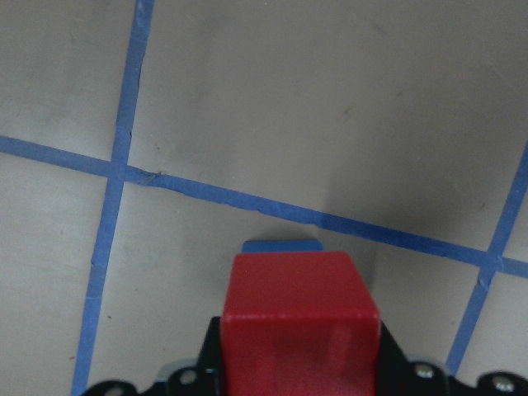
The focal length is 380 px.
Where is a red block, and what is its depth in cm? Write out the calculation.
Pixel: (301, 327)
Endpoints: (221, 323), (379, 323)
Size in the image = 379 - 221 = 158 px
Physical size: about 5.3 cm
Depth = focal length * physical size / size in the image = 380 * 5.3 / 158 = 12.7 cm
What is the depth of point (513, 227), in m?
0.24
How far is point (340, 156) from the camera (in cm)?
22.8
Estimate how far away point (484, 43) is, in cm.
21.5
